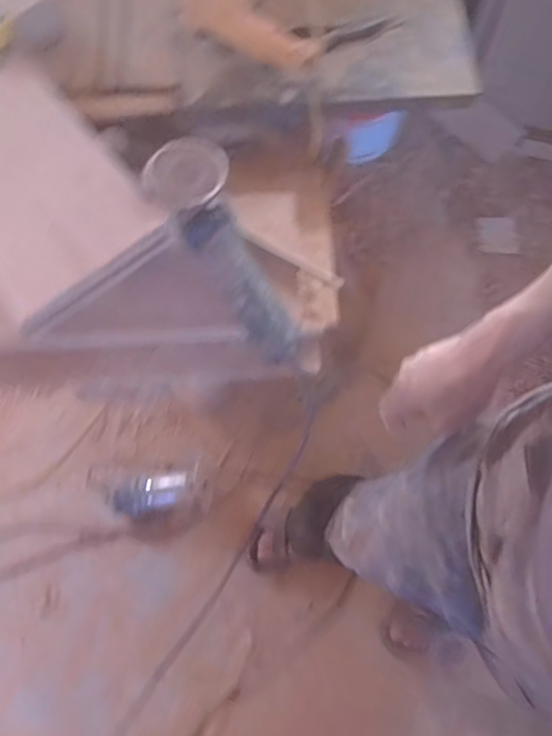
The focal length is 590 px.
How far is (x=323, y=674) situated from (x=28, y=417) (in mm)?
851

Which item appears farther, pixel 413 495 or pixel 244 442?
pixel 244 442

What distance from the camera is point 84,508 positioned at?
1316mm

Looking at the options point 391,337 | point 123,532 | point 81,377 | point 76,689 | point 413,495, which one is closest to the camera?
point 413,495

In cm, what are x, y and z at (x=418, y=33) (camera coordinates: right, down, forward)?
(20.4, -47.9, 82.0)

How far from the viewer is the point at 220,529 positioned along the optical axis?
129.0 centimetres

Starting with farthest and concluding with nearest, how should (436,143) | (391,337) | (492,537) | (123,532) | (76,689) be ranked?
(436,143)
(391,337)
(123,532)
(76,689)
(492,537)

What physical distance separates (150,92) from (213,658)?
41.70 inches

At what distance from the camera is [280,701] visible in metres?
1.236

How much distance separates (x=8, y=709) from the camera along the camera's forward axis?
1.157 metres

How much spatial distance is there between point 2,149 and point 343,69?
1.518 ft

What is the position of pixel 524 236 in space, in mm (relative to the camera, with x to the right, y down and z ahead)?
(663, -351, 1561)

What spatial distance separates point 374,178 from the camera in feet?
4.893

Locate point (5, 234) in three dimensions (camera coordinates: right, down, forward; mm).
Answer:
(-312, -155, 675)

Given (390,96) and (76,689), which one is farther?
(76,689)

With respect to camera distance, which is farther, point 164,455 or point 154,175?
point 164,455

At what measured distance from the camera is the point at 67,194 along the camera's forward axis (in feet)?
2.246

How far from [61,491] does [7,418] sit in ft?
0.699

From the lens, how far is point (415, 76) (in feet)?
2.634

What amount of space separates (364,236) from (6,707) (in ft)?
4.130

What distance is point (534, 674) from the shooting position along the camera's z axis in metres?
0.469

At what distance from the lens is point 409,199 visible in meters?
1.525

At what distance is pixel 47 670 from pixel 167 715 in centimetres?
24.9
